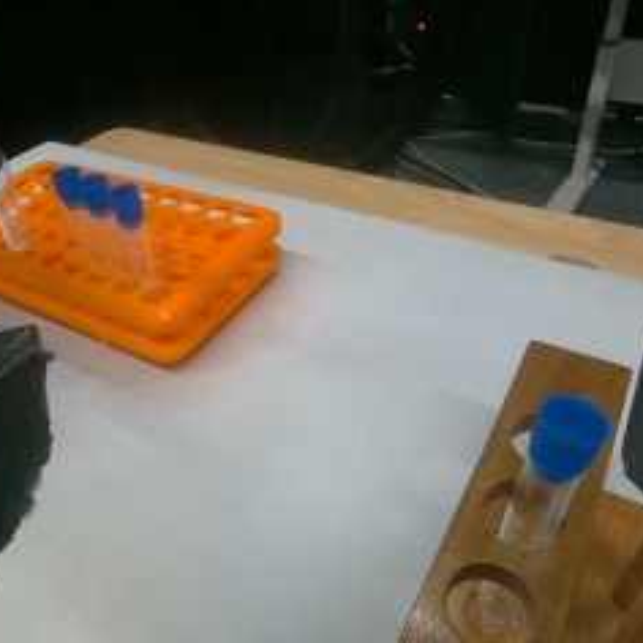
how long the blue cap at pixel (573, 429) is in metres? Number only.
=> 0.021
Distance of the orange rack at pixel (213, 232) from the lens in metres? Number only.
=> 0.381
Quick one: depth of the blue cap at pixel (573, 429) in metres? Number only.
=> 0.142
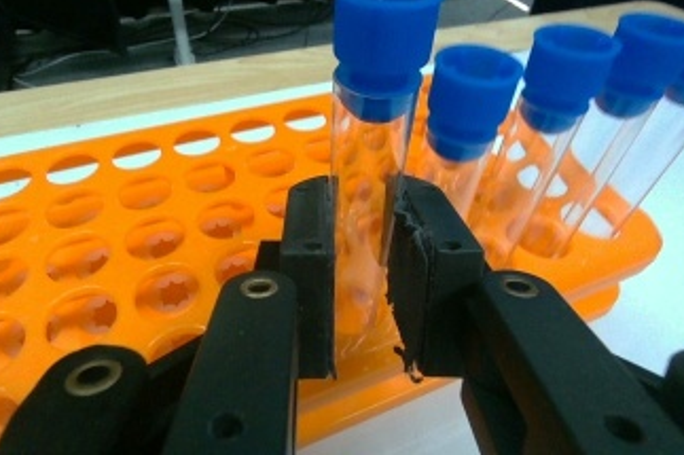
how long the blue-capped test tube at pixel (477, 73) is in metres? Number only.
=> 0.028
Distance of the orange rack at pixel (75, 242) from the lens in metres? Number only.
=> 0.142
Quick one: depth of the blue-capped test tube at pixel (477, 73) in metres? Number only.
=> 0.086
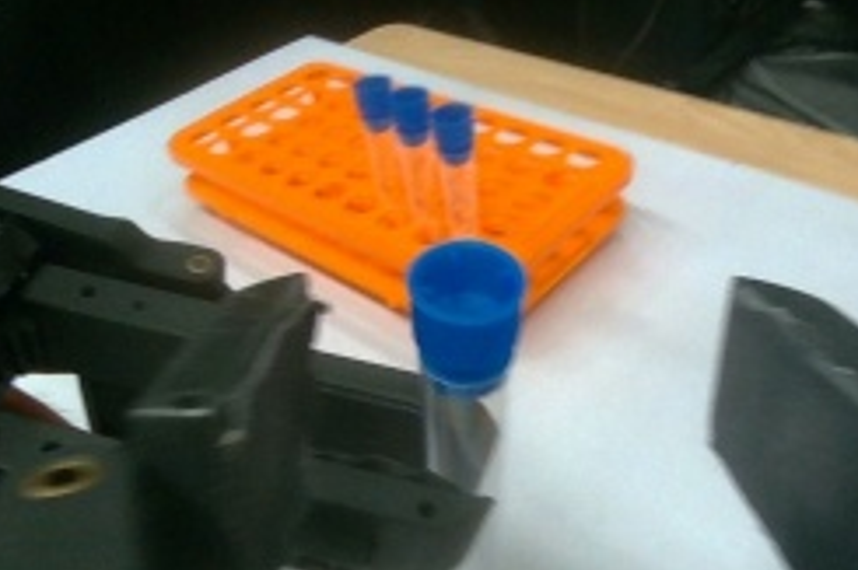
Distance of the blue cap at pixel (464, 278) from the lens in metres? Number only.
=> 0.105
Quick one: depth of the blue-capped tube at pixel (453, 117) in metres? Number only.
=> 0.284
